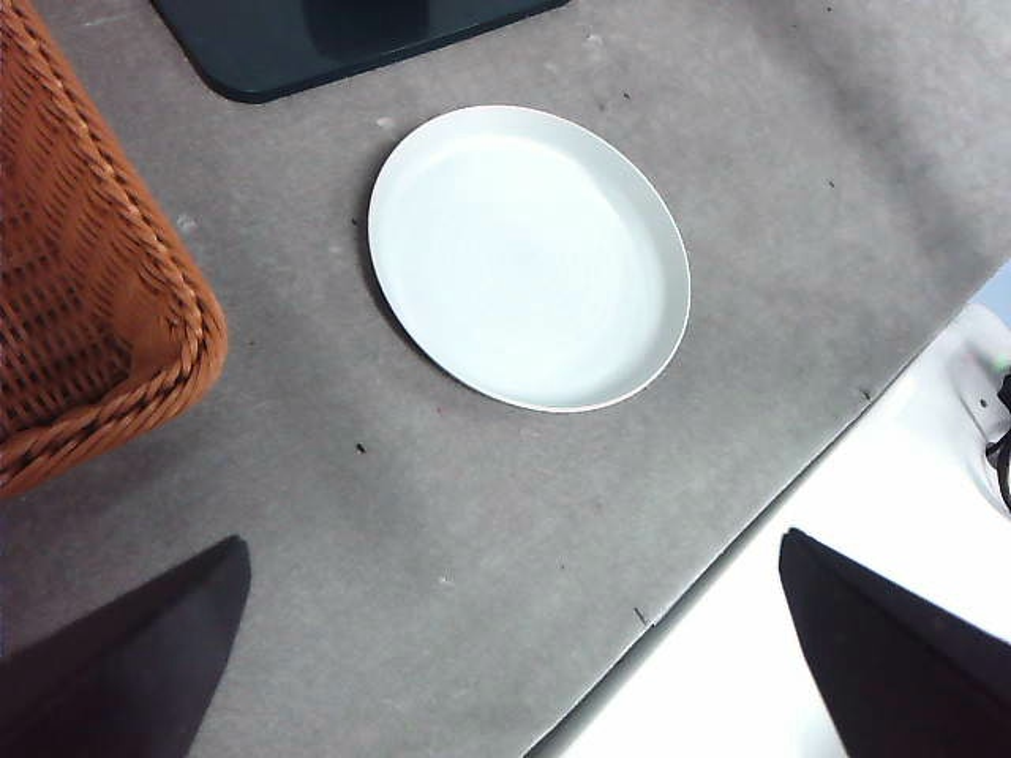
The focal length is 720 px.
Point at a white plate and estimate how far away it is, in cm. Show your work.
Location: (529, 258)
Edges: (406, 136), (651, 381)
Apparent size = sqrt((651 - 406)**2 + (381 - 136)**2) = 346 px
Physical size ~ 18.8 cm
Depth = focal length * physical size / apparent size = 720 * 18.8 / 346 = 39.1 cm
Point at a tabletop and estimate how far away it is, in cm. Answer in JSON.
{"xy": [476, 539], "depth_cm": 34.2}
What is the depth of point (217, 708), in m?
0.282
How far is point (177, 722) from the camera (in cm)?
10.1
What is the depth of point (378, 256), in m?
0.363
